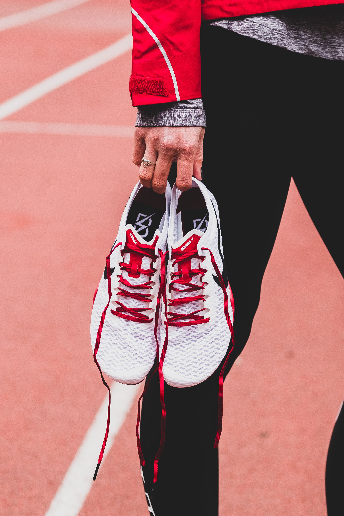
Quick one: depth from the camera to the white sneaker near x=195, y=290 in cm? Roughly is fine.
86 cm.

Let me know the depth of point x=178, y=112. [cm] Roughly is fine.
79 cm.

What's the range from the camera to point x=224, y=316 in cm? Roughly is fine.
86 cm.

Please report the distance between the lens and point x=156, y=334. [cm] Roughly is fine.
87 cm.

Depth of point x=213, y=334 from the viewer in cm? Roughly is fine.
85 cm.

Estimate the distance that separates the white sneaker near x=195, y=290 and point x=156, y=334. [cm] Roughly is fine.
7 cm.

